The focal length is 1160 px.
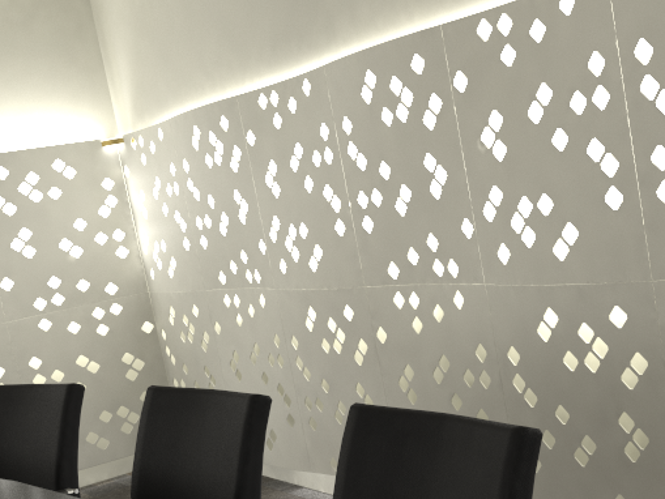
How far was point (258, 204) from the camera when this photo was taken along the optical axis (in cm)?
395

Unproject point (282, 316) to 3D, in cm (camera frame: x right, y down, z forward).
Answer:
(-17, 23, 395)

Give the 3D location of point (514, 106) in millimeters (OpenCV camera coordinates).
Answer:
(424, -334, 2713)

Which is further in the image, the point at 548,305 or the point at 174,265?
the point at 174,265

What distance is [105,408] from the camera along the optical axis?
488cm

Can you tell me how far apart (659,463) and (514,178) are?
75cm

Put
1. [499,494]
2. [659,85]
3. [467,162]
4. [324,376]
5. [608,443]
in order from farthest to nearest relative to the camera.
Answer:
1. [324,376]
2. [467,162]
3. [608,443]
4. [659,85]
5. [499,494]

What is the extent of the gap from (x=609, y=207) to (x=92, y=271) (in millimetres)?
2908

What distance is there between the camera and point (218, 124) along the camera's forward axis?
13.3ft

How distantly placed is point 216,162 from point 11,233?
1.07 meters

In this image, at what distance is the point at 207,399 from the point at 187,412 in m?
0.06

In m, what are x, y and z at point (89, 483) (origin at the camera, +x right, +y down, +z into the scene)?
(-1.03, 1.00, 4.99)

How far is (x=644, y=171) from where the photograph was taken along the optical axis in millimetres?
2375

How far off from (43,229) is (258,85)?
1.34 metres

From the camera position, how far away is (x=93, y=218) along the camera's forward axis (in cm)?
491

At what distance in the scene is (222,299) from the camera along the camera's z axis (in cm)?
439

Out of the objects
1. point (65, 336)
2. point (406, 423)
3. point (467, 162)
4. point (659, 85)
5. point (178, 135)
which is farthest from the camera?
point (65, 336)

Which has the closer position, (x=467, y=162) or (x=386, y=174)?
(x=467, y=162)

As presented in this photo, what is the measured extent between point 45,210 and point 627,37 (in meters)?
3.03

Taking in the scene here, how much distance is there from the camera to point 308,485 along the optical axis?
166 inches

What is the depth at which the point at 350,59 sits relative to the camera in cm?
324

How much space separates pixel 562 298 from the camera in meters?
2.64
